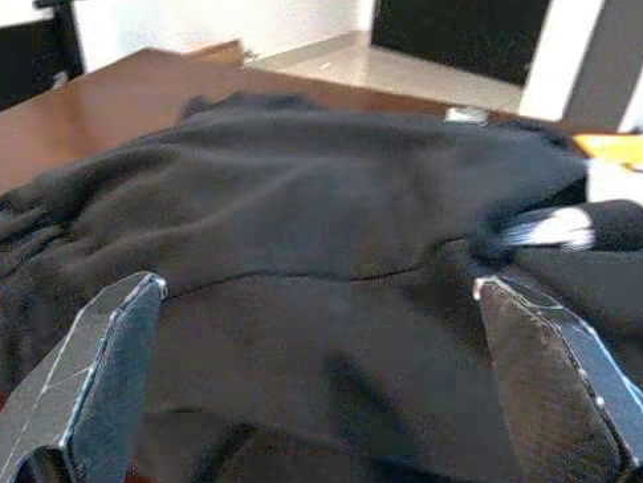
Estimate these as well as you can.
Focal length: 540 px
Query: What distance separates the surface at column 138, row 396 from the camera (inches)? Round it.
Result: approximately 4 inches
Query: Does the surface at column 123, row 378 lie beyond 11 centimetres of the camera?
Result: no
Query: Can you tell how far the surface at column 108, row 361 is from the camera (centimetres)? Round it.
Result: approximately 8 centimetres
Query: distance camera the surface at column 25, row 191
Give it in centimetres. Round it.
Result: approximately 27 centimetres
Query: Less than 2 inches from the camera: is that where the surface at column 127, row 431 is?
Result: no
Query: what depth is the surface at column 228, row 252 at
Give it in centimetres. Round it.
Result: approximately 19 centimetres
